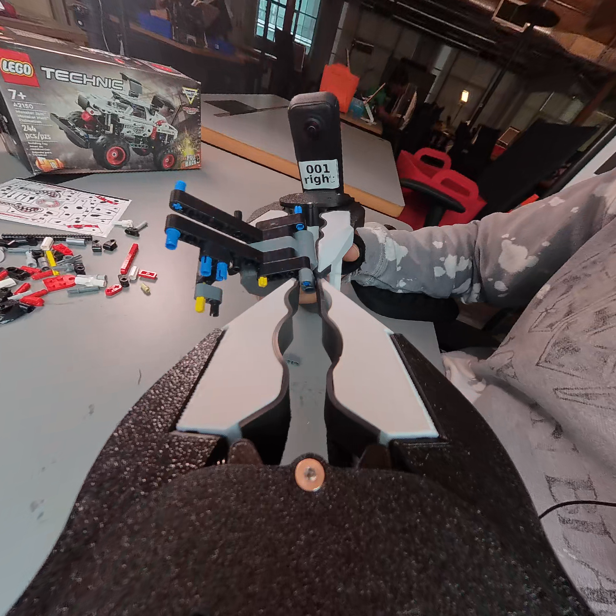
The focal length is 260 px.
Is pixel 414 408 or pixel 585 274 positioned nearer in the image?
pixel 414 408

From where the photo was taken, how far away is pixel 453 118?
4.73m

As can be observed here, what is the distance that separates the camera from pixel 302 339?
0.963ft

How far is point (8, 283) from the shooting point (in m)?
0.23

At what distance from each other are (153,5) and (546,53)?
5611mm

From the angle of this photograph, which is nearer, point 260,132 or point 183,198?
point 183,198

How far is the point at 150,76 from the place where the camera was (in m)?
0.39

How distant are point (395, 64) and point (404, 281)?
6.10 meters

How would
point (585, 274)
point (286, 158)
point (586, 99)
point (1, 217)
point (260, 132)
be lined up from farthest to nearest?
point (586, 99) > point (260, 132) > point (286, 158) > point (1, 217) > point (585, 274)

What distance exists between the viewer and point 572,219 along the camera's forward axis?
27.6 centimetres

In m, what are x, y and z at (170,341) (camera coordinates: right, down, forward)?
(-0.131, 0.032, 0.245)

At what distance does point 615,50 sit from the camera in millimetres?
3782

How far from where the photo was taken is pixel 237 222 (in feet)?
0.47

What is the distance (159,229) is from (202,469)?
384 millimetres

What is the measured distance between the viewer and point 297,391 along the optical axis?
246 millimetres

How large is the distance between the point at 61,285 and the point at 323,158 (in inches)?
11.12

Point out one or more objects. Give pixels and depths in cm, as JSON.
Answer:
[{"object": "black chair", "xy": [430, 196], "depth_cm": 86.3}, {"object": "table", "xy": [83, 383], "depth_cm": 19.9}]

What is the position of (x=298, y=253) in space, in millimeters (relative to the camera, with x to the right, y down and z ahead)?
(-5, -31, 150)
